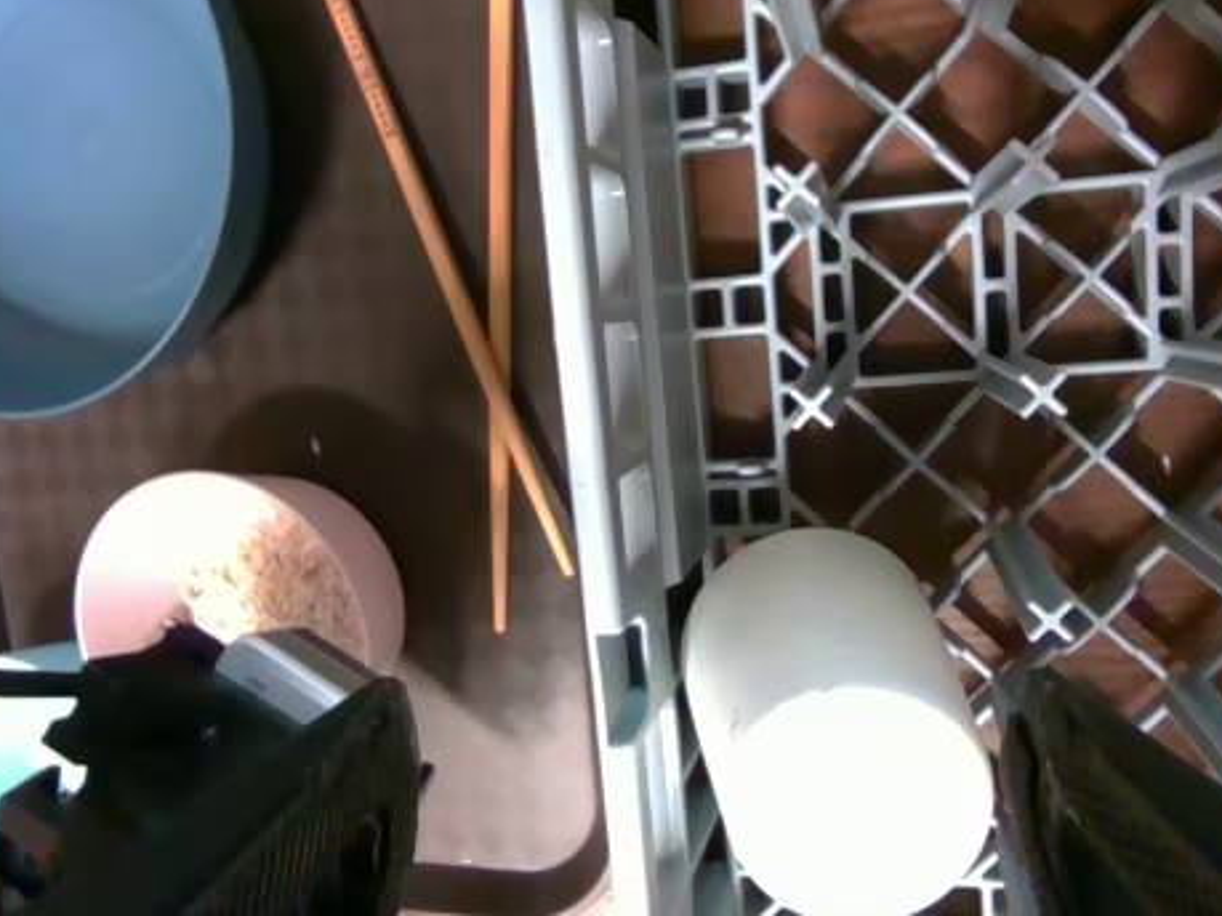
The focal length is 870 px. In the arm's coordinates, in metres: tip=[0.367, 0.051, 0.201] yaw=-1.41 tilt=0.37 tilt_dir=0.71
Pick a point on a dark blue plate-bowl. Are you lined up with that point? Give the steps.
Dark blue plate-bowl: pixel (62, 118)
Where the gripper would land: (817, 469)
Gap right in the image ≈ -0.299 m
Gap up in the image ≈ 0.126 m
Image right, in the arm's axes = (cos(yaw), sin(yaw)) = (cos(-1.41), sin(-1.41)) = (0.160, -0.987)
Image up, in the arm's axes = (-sin(yaw), cos(yaw)) = (0.987, 0.160)
Move = gap right × image right + gap up × image up = -0.299 × (0.160, -0.987) + 0.126 × (0.987, 0.160) = (0.077, 0.315) m
Goal = tip + move = (0.367, 0.051) + (0.077, 0.315) = (0.444, 0.366) m
Distance to move = √(0.077² + 0.315²) = 0.324 m
Lined up (within 0.02 m)? 0.324 ≥ 0.02, so no
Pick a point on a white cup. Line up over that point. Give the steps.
White cup: pixel (831, 714)
Where the gripper would land: (817, 469)
Gap right in the image ≈ 0.011 m
Gap up in the image ≈ -0.033 m
Image right, in the arm's axes = (cos(yaw), sin(yaw)) = (cos(-1.41), sin(-1.41)) = (0.160, -0.987)
Image up, in the arm's axes = (-sin(yaw), cos(yaw)) = (0.987, 0.160)
Move = gap right × image right + gap up × image up = 0.011 × (0.160, -0.987) + (-0.033) × (0.987, 0.160) = (-0.031, -0.016) m
Goal = tip + move = (0.367, 0.051) + (-0.031, -0.016) = (0.336, 0.035) m
Distance to move = √((-0.031)² + (-0.016)²) = 0.035 m
Lined up before moving (within 0.02 m)? 0.035 ≥ 0.02, so no
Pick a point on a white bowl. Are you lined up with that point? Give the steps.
White bowl: pixel (187, 507)
Where the gripper would land: (817, 469)
Gap right in the image ≈ -0.228 m
Gap up in the image ≈ -0.021 m
Image right, in the arm's axes = (cos(yaw), sin(yaw)) = (cos(-1.41), sin(-1.41)) = (0.160, -0.987)
Image up, in the arm's axes = (-sin(yaw), cos(yaw)) = (0.987, 0.160)
Move = gap right × image right + gap up × image up = -0.228 × (0.160, -0.987) + (-0.021) × (0.987, 0.160) = (-0.057, 0.222) m
Goal = tip + move = (0.367, 0.051) + (-0.057, 0.222) = (0.310, 0.273) m
Distance to move = √((-0.057)² + 0.222²) = 0.229 m
Lined up (within 0.02 m)? 0.229 ≥ 0.02, so no
